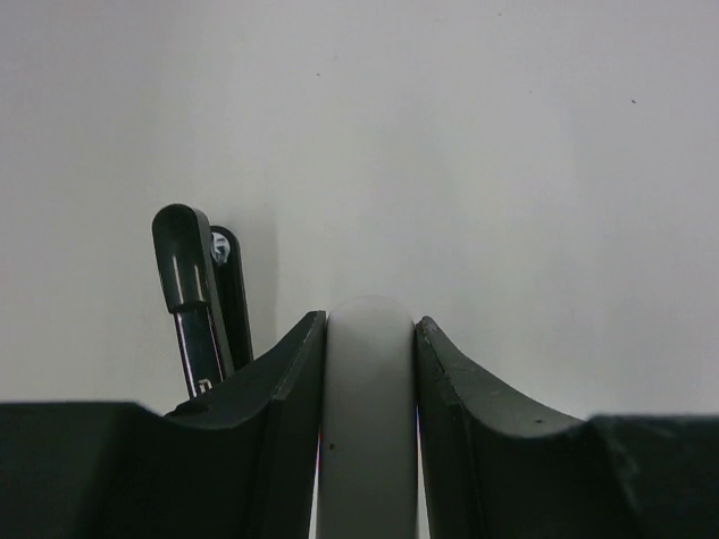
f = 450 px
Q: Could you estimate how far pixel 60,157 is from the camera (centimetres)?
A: 35.4
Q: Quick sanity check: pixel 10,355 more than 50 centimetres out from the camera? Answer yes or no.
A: No.
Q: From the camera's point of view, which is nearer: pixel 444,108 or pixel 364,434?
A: pixel 364,434
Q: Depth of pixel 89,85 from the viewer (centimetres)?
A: 37.4
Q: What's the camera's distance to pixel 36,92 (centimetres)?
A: 37.6
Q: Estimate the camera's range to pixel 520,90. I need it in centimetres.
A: 34.6
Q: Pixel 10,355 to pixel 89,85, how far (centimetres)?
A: 22.6
